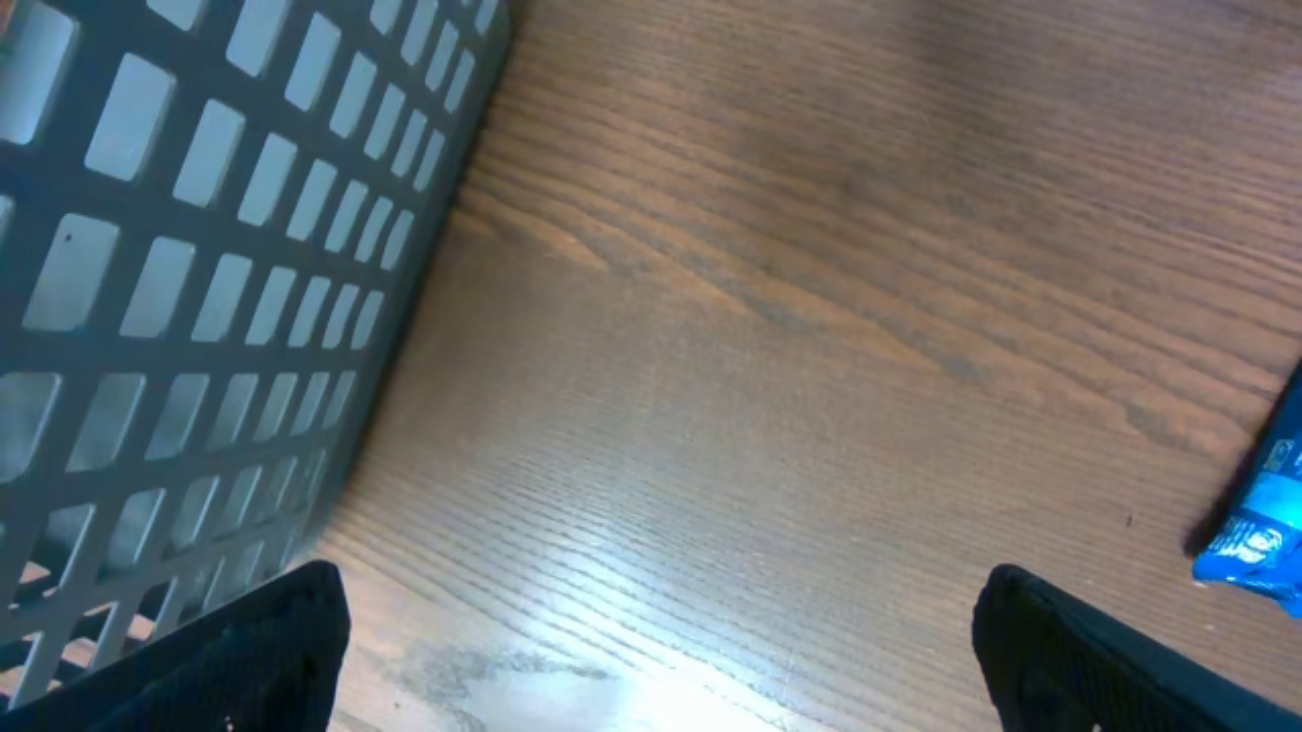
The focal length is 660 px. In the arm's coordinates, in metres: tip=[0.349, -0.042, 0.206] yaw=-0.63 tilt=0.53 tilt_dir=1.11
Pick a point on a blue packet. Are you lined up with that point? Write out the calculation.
Blue packet: pixel (1250, 558)
Going straight down, the gripper lands at: (699, 469)
Offset right in the picture ≈ 0.224 m
Offset up in the picture ≈ -0.031 m
Picture right, in the arm's axes = (cos(yaw), sin(yaw)) = (cos(-0.63), sin(-0.63)) = (0.808, -0.589)
Picture up, in the arm's axes = (-sin(yaw), cos(yaw)) = (0.589, 0.808)
Move = offset right · picture right + offset up · picture up = 0.224 · (0.808, -0.589) + (-0.031) · (0.589, 0.808) = (0.163, -0.157) m
Target = tip + move = (0.349, -0.042) + (0.163, -0.157) = (0.512, -0.199) m
Distance to move = √(0.163² + (-0.157)²) = 0.226 m
Lined up (within 0.02 m)? 0.226 ≥ 0.02, so no
